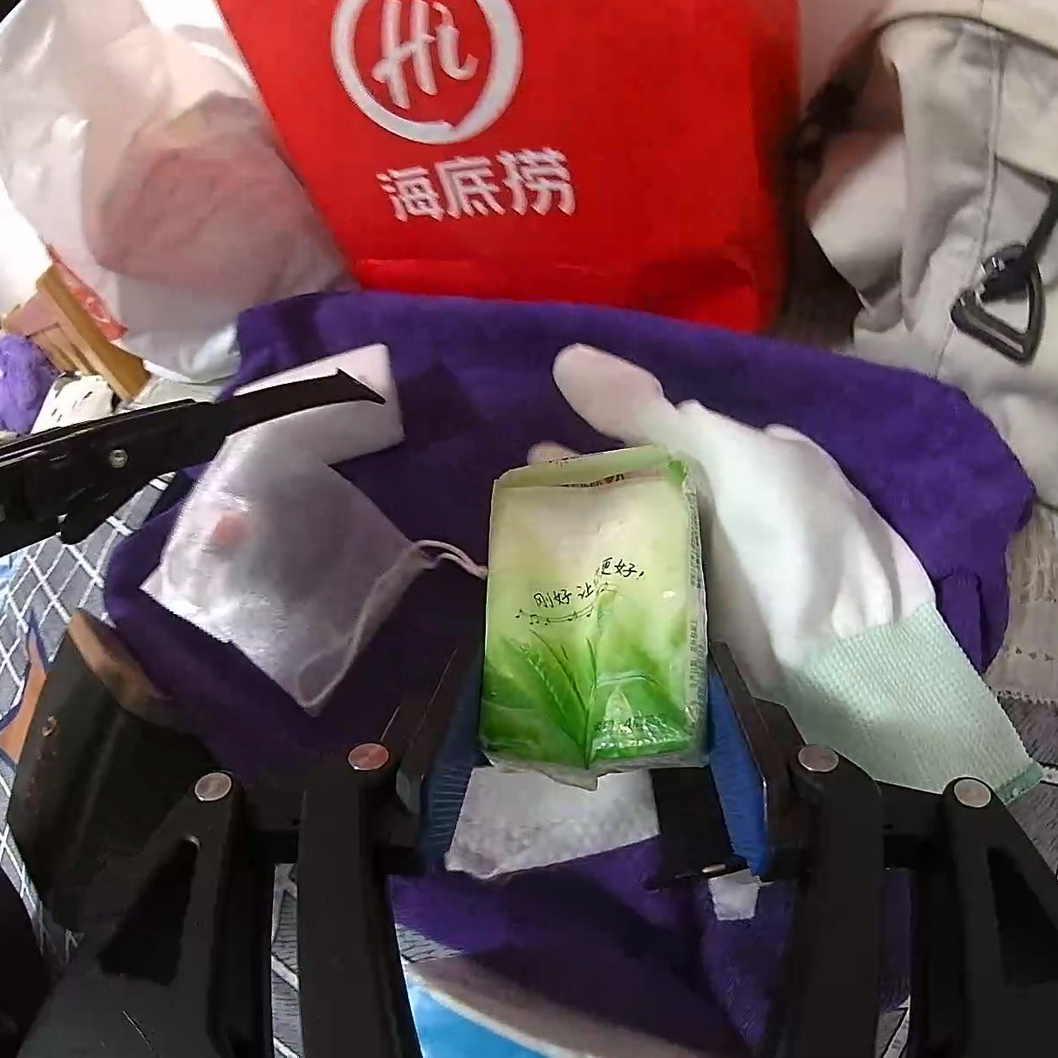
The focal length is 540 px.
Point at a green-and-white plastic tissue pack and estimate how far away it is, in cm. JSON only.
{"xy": [597, 614], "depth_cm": 11.6}
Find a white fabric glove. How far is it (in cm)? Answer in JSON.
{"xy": [767, 527], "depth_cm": 12.5}
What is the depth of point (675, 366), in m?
0.20
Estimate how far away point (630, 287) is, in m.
0.20
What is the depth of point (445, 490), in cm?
20.9
